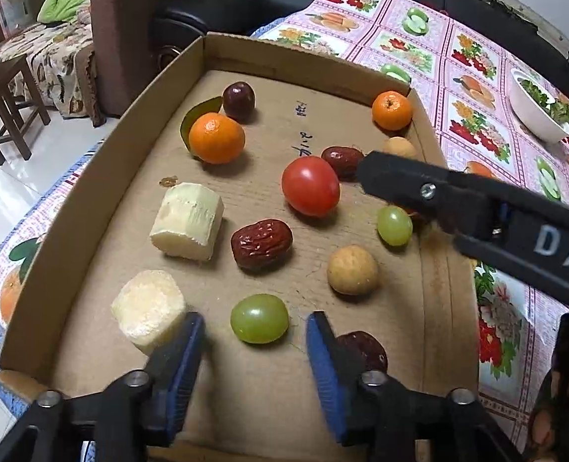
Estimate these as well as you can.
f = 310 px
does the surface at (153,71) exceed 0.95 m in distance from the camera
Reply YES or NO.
YES
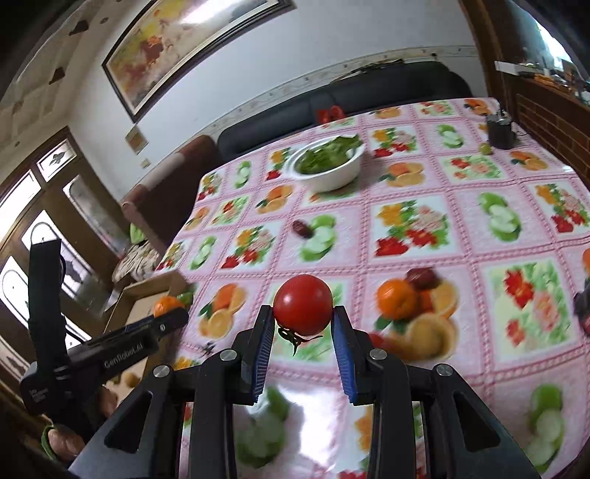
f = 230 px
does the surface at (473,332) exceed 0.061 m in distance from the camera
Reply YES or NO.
YES
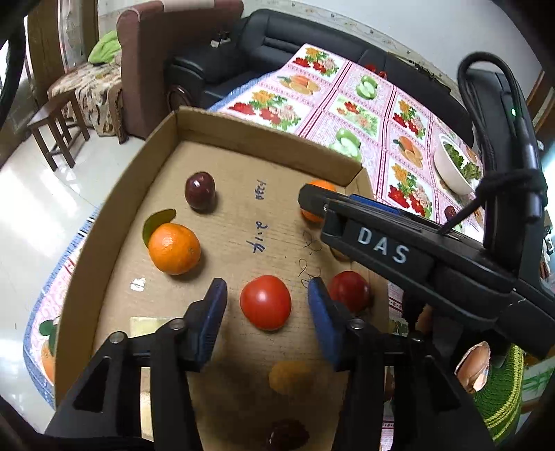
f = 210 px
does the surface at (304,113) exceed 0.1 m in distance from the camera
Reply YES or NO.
YES
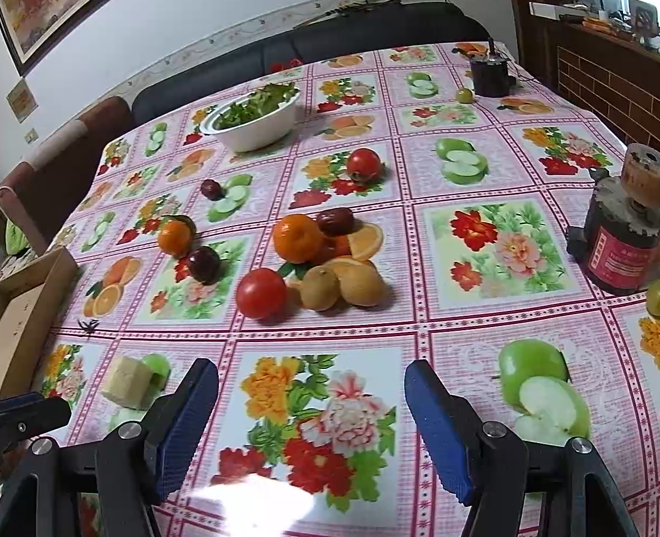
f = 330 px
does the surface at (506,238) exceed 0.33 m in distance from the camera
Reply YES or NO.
NO
